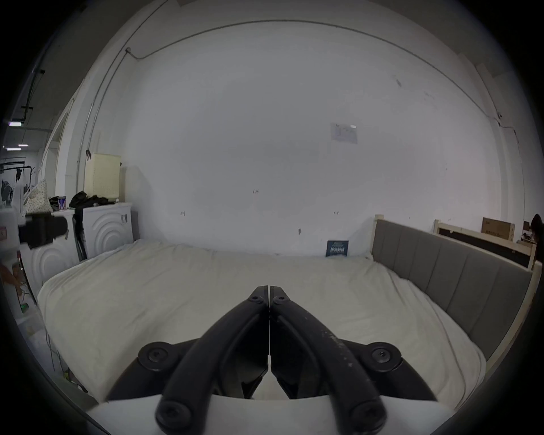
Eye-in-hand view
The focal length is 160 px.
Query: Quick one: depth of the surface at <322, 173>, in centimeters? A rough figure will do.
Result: 111
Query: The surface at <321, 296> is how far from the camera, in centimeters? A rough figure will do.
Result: 61
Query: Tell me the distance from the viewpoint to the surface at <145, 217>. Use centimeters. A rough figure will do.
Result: 127
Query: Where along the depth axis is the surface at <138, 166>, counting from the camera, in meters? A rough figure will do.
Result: 1.22
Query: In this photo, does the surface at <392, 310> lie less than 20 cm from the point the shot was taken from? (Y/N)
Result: N
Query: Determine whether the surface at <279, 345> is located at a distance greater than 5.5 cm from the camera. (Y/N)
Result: Y
